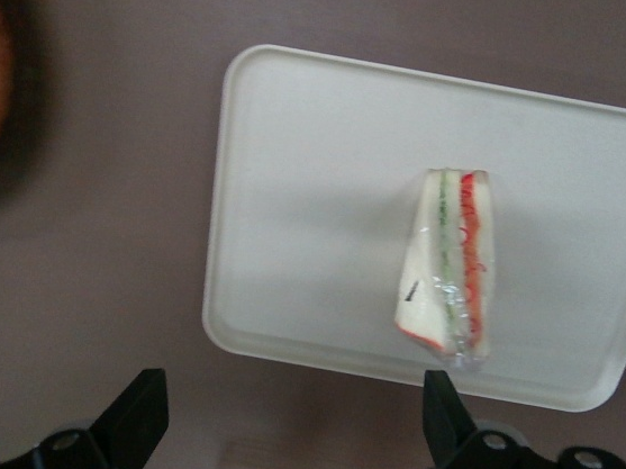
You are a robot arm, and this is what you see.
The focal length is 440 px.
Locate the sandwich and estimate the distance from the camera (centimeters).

<452, 263>, 30.3 centimetres

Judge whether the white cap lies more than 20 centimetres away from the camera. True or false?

not in the image

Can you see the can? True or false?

false

